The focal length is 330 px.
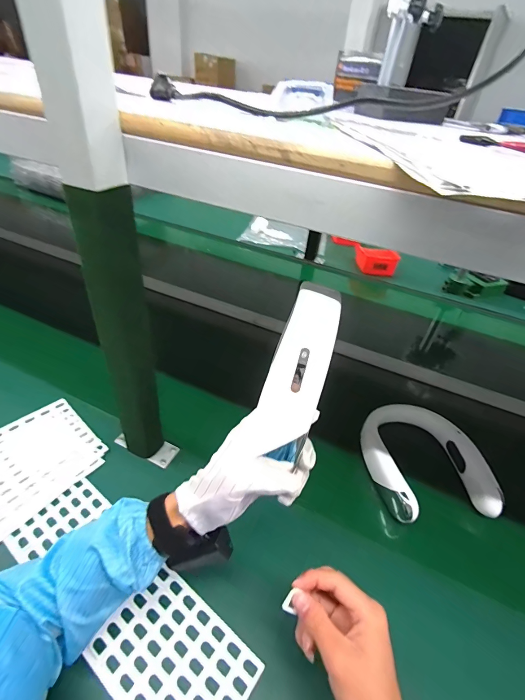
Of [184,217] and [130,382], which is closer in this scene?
[130,382]

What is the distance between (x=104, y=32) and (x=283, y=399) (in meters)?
0.310

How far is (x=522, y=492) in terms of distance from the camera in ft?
3.300

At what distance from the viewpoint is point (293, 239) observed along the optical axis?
1.318 metres

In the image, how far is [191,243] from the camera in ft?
4.519

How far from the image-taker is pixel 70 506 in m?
0.460

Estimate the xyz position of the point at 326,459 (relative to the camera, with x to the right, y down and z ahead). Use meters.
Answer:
(0.126, 0.214, 0.650)

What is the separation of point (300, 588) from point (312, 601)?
0.045ft

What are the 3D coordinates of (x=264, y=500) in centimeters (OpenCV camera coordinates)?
(0.4, 28.6, 63.5)

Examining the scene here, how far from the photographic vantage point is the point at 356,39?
85.6 centimetres

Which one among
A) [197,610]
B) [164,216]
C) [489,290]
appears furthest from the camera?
[164,216]

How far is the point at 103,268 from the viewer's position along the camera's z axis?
34.3cm

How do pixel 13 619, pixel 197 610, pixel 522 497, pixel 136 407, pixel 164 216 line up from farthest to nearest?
pixel 164 216 > pixel 522 497 > pixel 136 407 > pixel 197 610 > pixel 13 619

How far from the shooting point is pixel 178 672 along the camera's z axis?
1.123ft

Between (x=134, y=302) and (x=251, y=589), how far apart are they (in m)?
0.491

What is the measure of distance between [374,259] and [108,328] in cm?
96.5

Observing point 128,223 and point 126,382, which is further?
point 126,382

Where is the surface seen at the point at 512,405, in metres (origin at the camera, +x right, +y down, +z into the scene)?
(0.804, 0.178, 1.071)

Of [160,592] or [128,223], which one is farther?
[160,592]

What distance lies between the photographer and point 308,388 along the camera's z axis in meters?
0.291

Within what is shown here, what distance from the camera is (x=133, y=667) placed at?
0.342 m

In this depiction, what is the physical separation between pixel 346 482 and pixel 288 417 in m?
0.404

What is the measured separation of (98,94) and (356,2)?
92.9 cm
